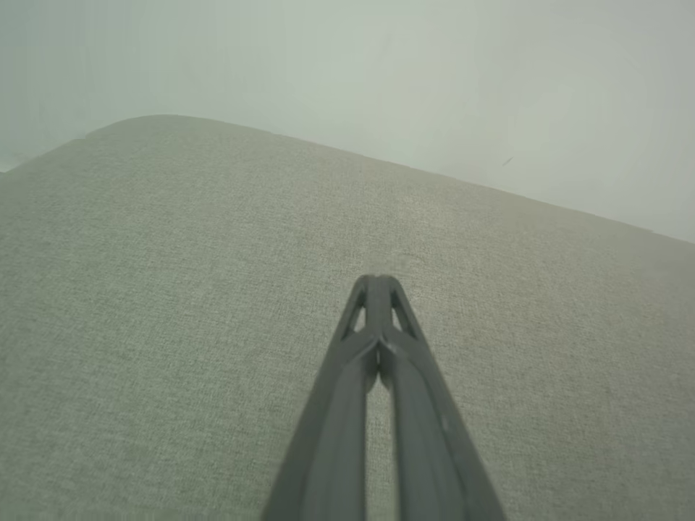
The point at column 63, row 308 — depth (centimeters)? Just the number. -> 20.2
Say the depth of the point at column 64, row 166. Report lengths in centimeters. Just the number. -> 32.8
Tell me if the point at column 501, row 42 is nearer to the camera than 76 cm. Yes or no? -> Yes
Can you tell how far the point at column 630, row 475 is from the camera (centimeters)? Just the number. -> 18.1
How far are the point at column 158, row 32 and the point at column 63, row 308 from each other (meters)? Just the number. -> 0.597
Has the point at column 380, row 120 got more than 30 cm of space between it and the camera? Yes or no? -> Yes
